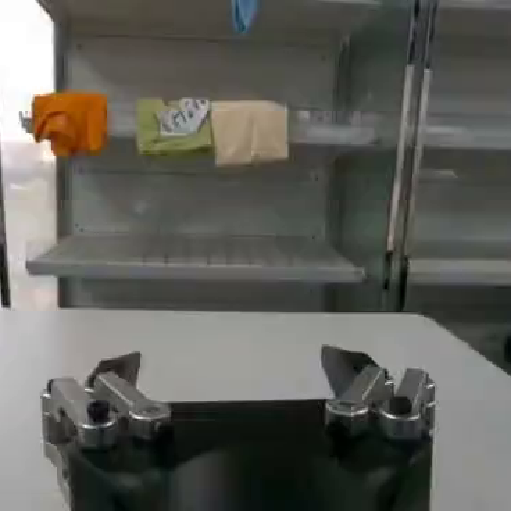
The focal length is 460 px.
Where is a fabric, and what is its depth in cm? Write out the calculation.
Pixel: (68, 113)
Opposite edges: (32, 124), (106, 124)
Size in the image = 106 - 32 = 74 px
True size ≈ 18.3 cm
Distance = focal length × true size / size in the image = 460 × 18.3 / 74 = 113.8 cm
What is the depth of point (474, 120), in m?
1.581
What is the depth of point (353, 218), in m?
1.402
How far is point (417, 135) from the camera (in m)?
1.065
